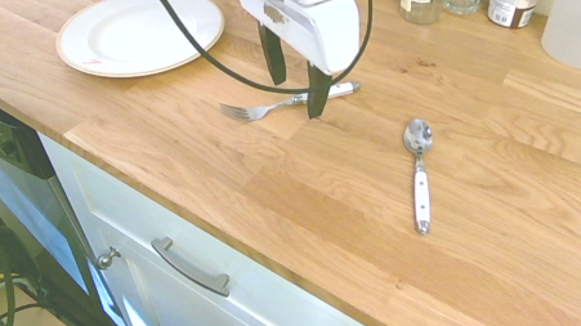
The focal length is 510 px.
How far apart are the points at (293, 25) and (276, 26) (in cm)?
4.0
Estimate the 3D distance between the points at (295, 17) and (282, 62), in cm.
12.9
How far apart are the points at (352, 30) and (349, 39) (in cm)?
0.9
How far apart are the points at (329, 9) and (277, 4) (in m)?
0.10
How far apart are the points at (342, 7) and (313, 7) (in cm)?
2.8
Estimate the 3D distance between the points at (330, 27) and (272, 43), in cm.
16.0
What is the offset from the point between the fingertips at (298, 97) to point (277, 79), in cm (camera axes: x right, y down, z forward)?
-2.7, -2.3, 2.0
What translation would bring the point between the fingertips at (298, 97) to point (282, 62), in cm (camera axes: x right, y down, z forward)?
-2.0, -4.4, 1.1
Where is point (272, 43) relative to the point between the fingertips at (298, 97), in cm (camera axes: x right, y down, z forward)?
-3.1, -6.7, -1.4
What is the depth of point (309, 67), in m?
0.56
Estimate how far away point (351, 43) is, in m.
0.50
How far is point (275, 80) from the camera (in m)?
0.66
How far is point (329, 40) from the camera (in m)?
0.48
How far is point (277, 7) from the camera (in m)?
0.55
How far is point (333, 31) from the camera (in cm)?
48.3
